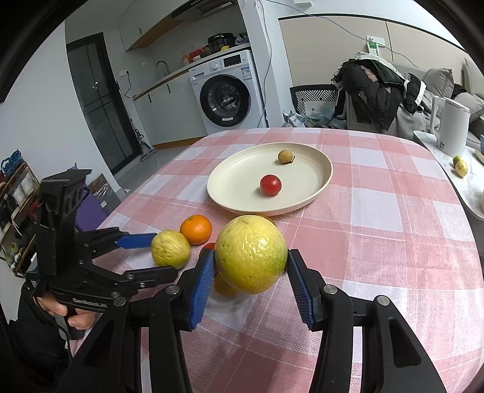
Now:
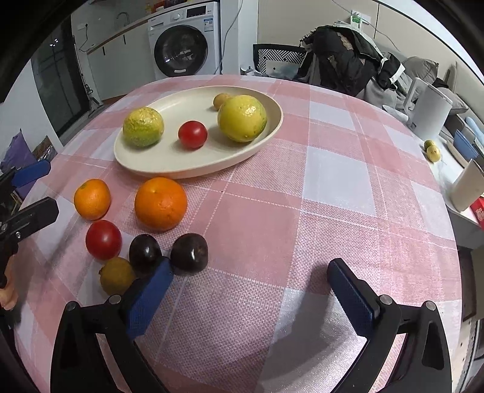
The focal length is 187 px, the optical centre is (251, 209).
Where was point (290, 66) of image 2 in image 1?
[327, 105]
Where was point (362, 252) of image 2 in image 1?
[393, 257]
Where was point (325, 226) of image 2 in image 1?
[367, 241]
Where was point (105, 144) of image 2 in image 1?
[189, 189]
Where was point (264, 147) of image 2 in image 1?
[322, 192]
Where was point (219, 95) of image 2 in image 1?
[282, 152]
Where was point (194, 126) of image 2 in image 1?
[272, 179]
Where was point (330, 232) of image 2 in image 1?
[370, 245]
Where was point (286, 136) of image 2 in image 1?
[336, 181]
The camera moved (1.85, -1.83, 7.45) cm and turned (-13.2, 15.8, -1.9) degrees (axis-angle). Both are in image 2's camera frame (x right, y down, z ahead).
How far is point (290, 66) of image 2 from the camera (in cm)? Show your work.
Same point in image 1: (327, 105)
Lens distortion: too large to triangulate
Depth by eye: about 128.6 cm
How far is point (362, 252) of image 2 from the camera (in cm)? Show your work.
Same point in image 1: (393, 257)
Lens distortion: too large to triangulate
Depth by eye: about 12.2 cm
